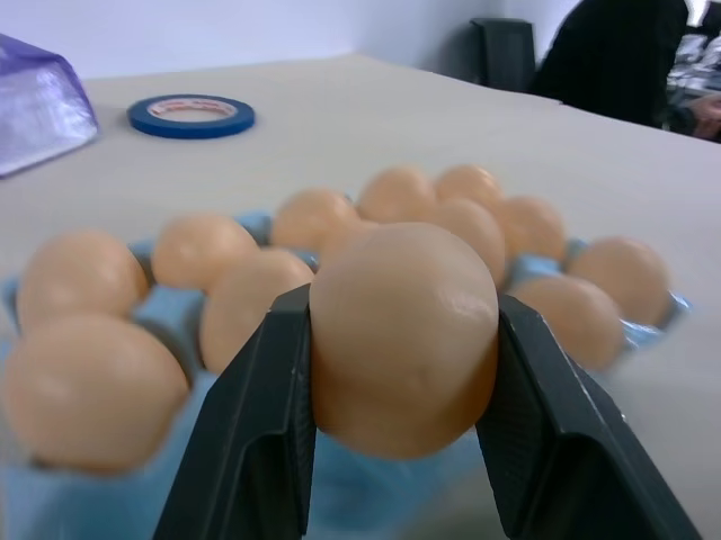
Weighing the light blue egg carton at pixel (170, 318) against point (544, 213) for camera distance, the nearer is the light blue egg carton at pixel (170, 318).
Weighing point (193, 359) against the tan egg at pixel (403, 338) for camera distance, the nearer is the tan egg at pixel (403, 338).
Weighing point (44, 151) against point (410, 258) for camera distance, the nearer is point (410, 258).
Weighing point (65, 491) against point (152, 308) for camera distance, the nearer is point (65, 491).
